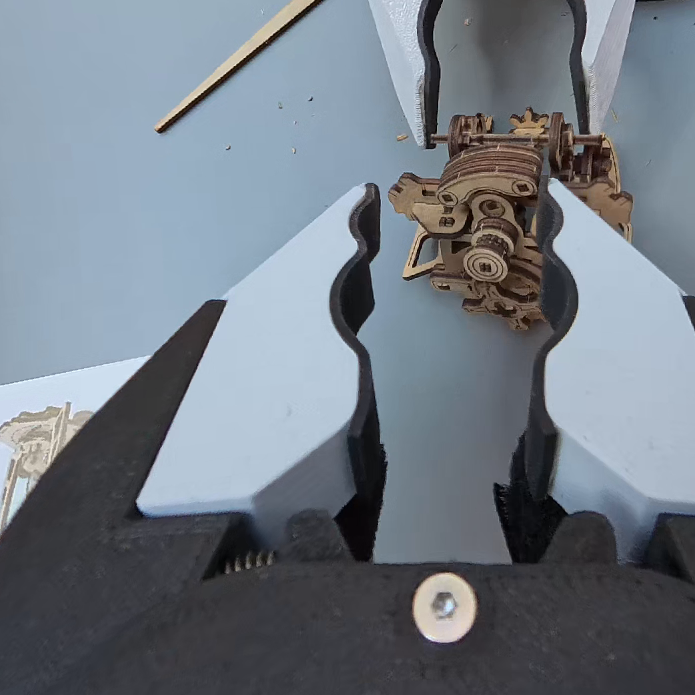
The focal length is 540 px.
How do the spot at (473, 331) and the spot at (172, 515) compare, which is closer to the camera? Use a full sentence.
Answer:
Of the spot at (473, 331) and the spot at (172, 515), nearest the camera position is the spot at (172, 515).
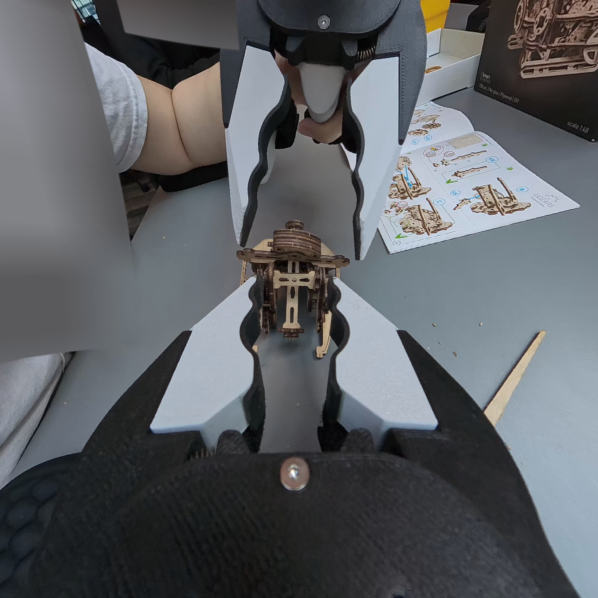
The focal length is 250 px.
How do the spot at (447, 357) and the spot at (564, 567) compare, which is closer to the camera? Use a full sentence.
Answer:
Of the spot at (447, 357) and the spot at (564, 567), nearest the camera position is the spot at (564, 567).
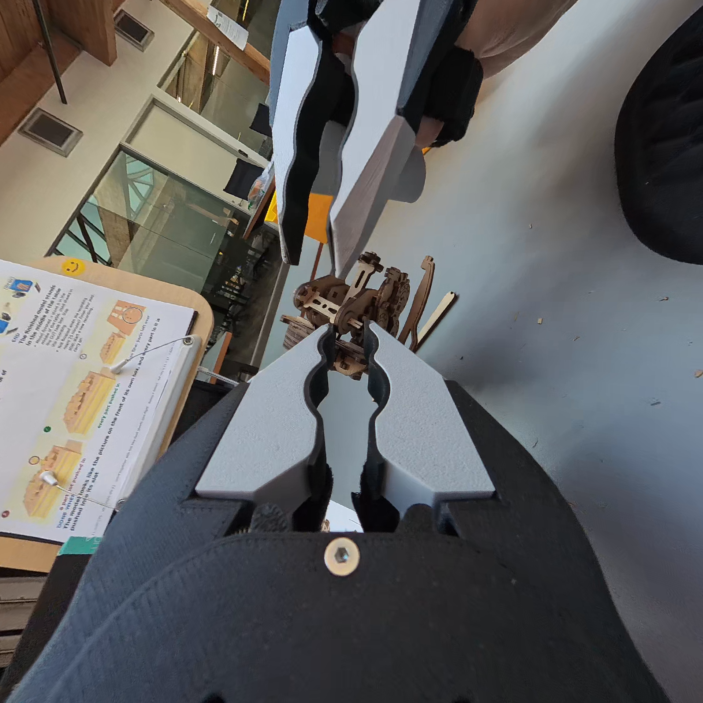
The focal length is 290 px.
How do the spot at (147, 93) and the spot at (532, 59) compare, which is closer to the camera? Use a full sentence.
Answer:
Of the spot at (147, 93) and the spot at (532, 59), nearest the camera position is the spot at (532, 59).
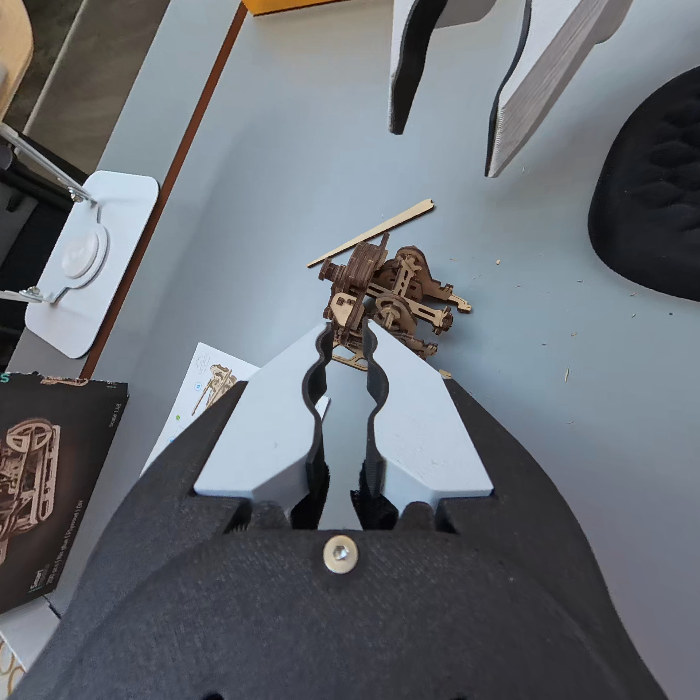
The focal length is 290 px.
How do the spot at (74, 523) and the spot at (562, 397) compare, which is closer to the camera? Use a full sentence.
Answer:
Of the spot at (74, 523) and the spot at (562, 397), nearest the camera position is the spot at (562, 397).
